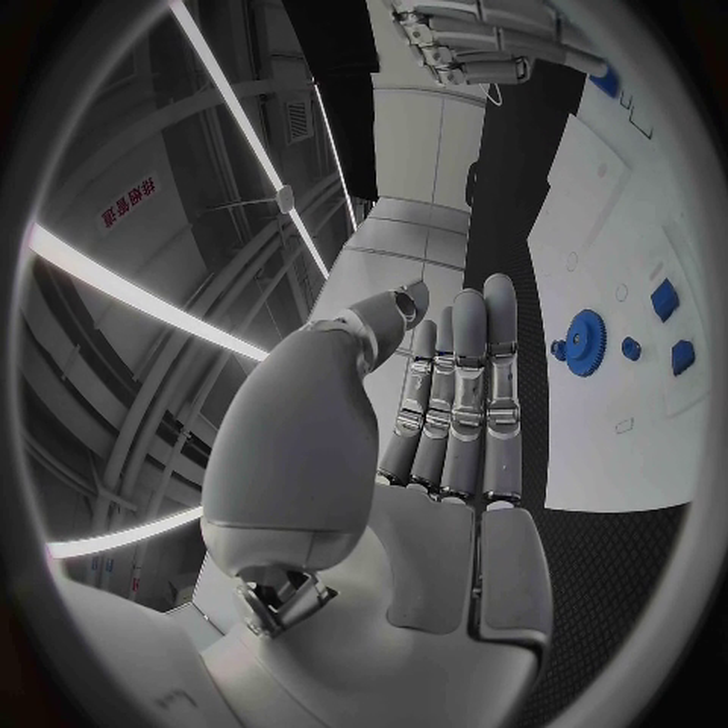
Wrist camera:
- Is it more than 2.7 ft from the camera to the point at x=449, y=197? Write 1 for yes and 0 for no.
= 1
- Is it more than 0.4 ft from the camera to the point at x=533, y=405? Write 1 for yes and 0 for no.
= 1
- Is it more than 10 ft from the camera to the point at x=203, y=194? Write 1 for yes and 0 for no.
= 0
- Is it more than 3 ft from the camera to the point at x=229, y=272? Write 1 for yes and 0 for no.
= 1
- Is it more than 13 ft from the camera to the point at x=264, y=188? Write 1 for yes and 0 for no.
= 0
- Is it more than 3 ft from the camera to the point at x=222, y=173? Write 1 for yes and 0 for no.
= 1
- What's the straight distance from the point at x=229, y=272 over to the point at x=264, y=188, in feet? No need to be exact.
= 4
